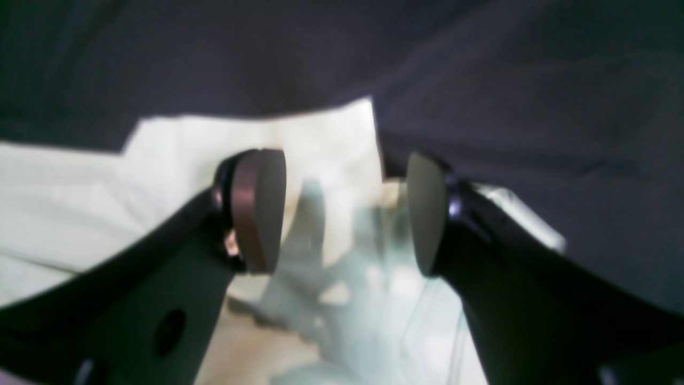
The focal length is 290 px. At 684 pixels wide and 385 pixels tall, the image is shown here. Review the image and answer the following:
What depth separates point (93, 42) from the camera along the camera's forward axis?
8.27 inches

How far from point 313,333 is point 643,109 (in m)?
0.259

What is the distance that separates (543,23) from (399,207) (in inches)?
5.75

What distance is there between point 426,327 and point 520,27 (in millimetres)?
204

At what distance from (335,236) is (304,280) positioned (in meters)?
0.039

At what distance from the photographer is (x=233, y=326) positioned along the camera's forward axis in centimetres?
21.8

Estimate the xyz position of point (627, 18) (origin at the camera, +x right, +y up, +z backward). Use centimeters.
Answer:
(17.4, 10.6, -17.5)

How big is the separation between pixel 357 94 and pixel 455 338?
17.8 cm

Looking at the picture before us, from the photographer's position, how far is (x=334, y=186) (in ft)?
0.663

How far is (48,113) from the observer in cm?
21.9

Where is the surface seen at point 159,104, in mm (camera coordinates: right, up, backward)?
(-132, 64, -210)

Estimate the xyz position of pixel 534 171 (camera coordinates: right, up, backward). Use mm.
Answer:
(124, 14, -189)

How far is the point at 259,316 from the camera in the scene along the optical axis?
215 millimetres

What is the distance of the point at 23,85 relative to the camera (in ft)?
0.717

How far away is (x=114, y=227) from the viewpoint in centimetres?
22.2

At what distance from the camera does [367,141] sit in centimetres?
19.8

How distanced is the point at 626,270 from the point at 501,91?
0.141 metres

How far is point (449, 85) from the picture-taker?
190 millimetres
